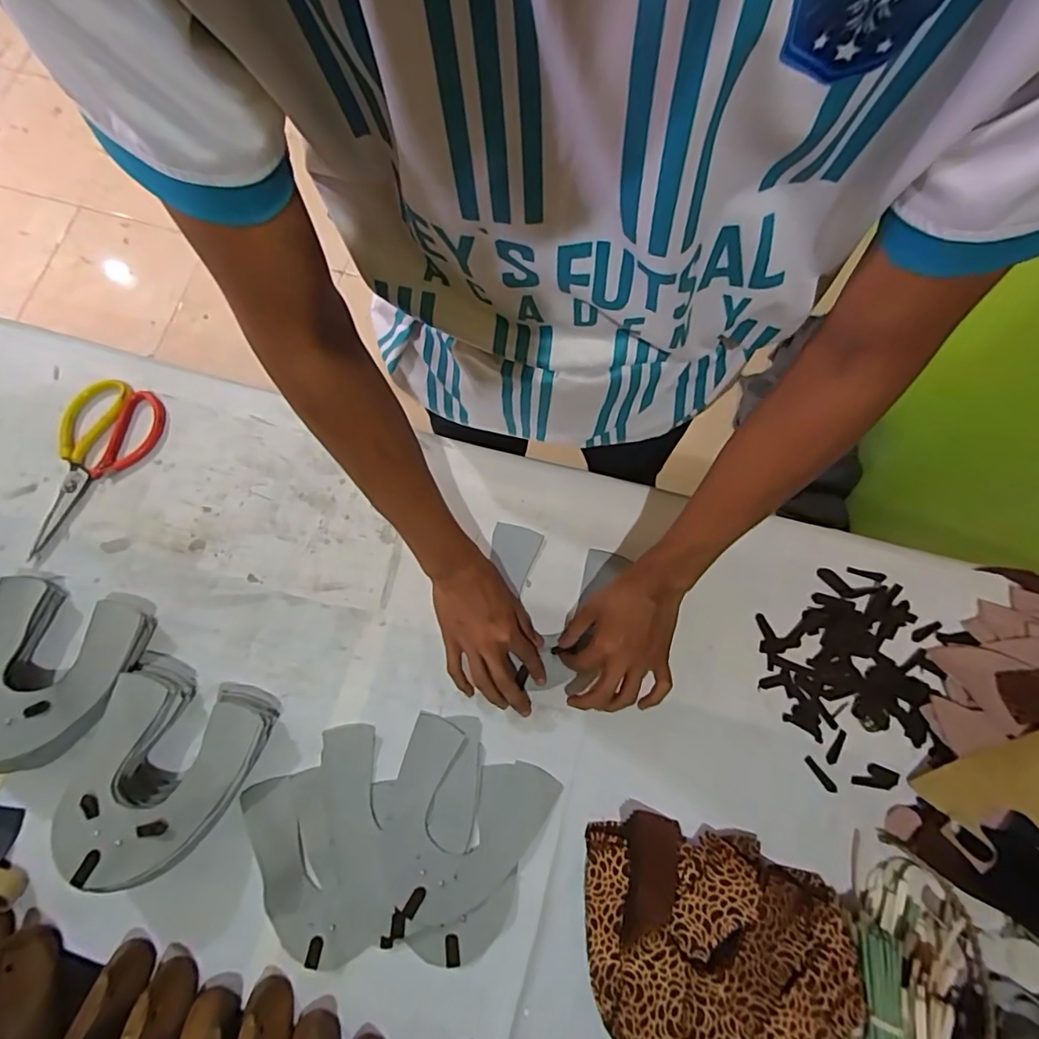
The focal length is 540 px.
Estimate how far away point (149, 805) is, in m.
0.47
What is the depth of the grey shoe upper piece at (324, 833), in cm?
51.8
